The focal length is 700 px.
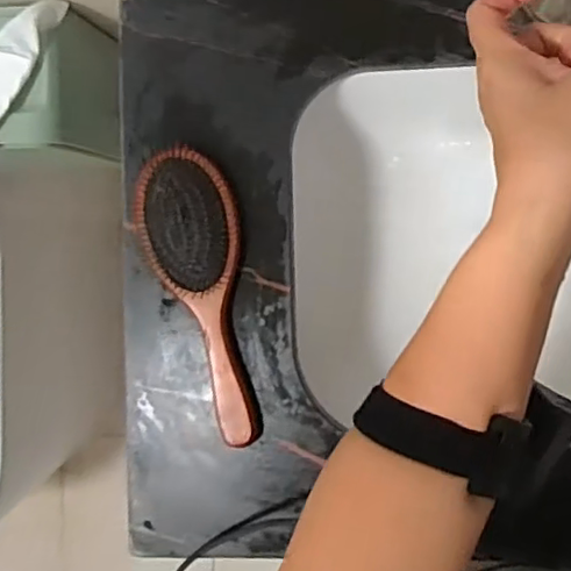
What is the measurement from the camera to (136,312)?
570 mm

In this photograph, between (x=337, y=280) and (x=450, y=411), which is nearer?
(x=450, y=411)

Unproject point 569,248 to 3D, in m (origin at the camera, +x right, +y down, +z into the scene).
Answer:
(0.129, -0.017, 0.300)

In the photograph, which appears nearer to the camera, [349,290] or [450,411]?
[450,411]

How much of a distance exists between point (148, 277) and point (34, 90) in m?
0.228

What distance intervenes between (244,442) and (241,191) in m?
0.193

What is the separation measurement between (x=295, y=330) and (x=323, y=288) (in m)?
0.047

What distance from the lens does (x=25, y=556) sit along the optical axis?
1.483 meters

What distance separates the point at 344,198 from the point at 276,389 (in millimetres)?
169

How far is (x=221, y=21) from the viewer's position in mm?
551

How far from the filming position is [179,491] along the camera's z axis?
0.576 meters

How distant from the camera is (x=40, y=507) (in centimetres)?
146.3

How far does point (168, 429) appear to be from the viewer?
57.8 cm

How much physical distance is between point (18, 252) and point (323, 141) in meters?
0.818

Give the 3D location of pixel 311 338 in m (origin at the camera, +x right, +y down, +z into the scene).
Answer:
(0.024, 0.042, 0.587)

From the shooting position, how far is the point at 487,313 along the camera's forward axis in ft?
0.962

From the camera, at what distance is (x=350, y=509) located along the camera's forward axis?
0.308 metres

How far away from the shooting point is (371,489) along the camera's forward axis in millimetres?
308

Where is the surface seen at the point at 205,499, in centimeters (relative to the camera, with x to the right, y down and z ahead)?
(-5.7, 16.2, 57.1)

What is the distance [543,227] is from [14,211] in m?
1.055
